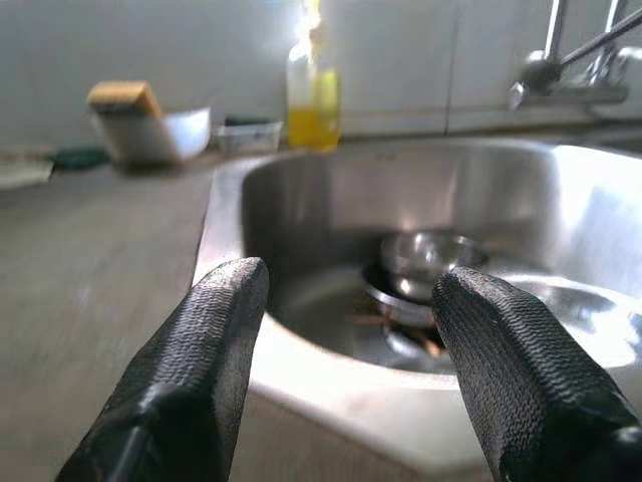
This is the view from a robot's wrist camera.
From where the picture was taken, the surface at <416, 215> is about 23.8 inches away.
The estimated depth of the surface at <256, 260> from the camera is 3.9 inches.
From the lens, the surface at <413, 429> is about 4.6 inches away.
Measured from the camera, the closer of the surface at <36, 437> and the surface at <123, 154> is the surface at <36, 437>.
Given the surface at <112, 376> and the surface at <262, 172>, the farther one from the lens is the surface at <262, 172>.
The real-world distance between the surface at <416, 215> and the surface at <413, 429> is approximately 20.1 inches.
